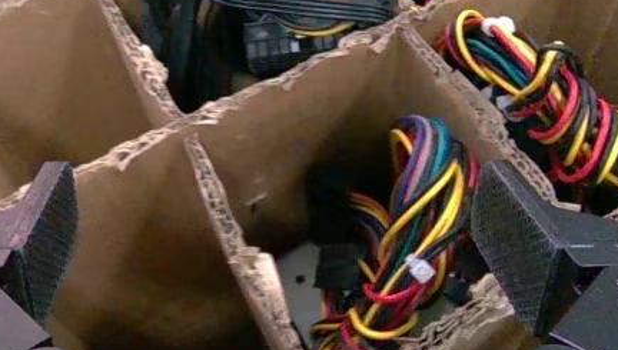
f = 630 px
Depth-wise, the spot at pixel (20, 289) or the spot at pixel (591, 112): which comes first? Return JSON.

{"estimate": "spot at pixel (20, 289)"}

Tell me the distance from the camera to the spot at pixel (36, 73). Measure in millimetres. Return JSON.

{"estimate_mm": 260}

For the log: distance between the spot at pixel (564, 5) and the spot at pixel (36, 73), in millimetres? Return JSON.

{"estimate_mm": 217}

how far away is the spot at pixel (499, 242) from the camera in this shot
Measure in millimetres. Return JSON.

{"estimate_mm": 139}

